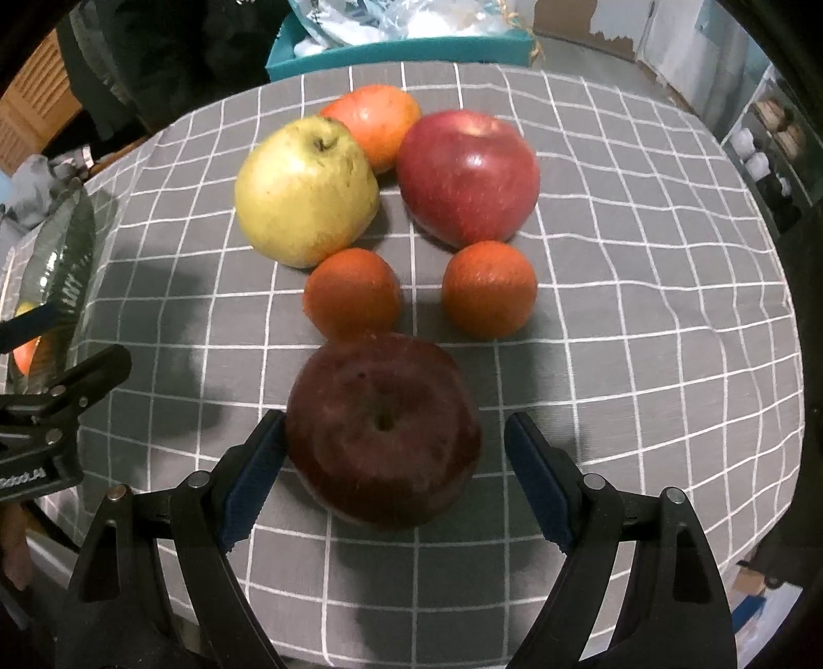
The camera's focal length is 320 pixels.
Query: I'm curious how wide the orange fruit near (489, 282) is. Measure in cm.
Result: 4.2
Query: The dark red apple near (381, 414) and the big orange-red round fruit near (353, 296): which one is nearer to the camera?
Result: dark red apple
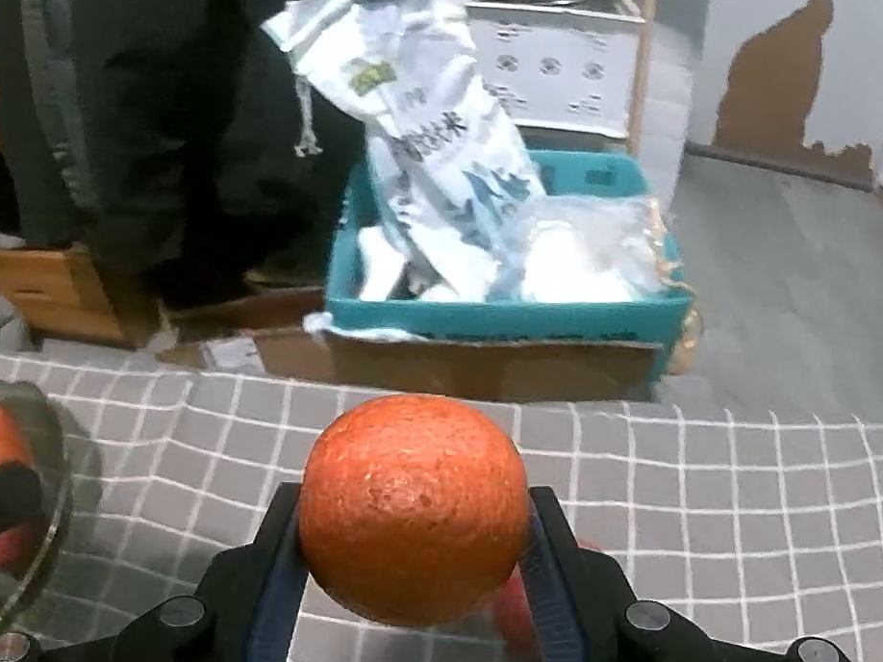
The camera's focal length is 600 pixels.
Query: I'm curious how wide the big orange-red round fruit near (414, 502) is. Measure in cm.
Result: 4.0
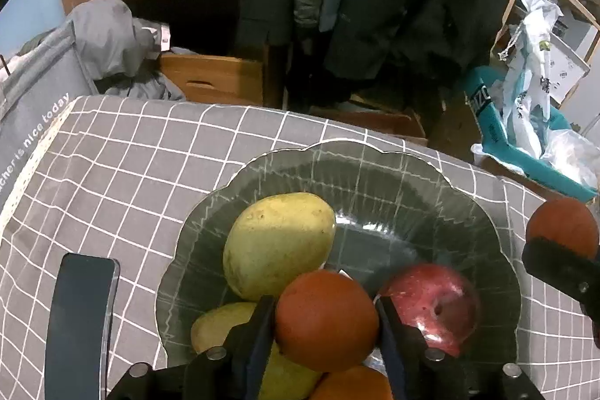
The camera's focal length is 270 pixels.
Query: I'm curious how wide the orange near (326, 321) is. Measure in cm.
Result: 4.1
